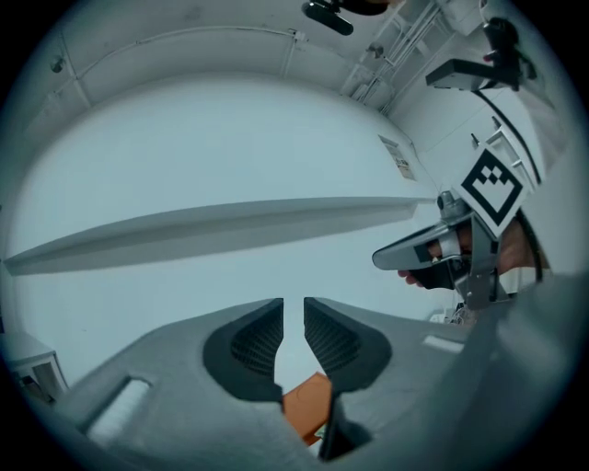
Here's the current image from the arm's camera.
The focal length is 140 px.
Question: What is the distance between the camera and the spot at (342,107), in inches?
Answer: 43.7 in

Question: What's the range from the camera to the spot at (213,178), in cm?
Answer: 49.4 cm

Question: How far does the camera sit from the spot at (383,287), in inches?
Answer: 31.7 in

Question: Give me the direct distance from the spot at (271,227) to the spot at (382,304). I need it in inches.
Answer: 33.7 in

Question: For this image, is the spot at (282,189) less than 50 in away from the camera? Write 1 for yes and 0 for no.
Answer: 1

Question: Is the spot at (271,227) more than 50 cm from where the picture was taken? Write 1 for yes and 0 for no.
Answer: 1

